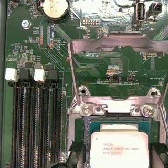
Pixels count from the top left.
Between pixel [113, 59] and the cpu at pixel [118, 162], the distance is 78 millimetres.
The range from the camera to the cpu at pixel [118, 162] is 155 millimetres.
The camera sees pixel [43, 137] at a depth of 169 millimetres.
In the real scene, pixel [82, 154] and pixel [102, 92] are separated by 49 millimetres, point to point.
